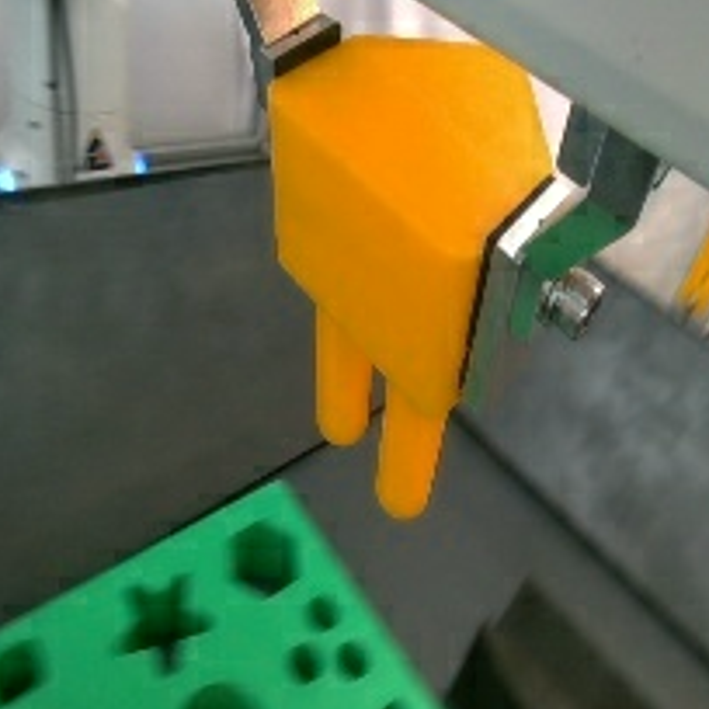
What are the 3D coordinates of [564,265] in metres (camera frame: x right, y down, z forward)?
(0.039, -0.012, 0.100)

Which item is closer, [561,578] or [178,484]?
[178,484]

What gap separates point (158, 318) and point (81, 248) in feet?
0.220

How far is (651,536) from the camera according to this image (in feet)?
1.715

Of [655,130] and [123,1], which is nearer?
[655,130]

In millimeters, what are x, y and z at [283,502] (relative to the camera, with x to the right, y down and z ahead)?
(-55, 86, 419)

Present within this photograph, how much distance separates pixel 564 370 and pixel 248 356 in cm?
34.5

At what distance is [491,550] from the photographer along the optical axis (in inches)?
20.14

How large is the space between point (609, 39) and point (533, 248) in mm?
36

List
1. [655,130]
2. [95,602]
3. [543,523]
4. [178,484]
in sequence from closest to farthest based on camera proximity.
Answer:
[655,130], [95,602], [178,484], [543,523]

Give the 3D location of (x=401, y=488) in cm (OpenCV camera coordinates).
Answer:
(1.6, 3.4, 18.1)

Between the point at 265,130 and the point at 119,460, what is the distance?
0.826 metres

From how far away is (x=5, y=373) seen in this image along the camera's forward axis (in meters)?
0.362

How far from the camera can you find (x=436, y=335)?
0.404ft

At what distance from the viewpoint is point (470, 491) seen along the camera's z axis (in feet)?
1.828

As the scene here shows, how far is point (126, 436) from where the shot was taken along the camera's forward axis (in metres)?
0.412

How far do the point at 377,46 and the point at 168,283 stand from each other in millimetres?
341

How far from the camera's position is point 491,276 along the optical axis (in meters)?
0.109

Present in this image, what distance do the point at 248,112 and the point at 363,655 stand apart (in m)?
0.935

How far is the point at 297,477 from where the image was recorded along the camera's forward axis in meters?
0.509

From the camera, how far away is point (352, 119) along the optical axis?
0.418ft

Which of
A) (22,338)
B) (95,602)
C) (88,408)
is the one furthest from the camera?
(88,408)
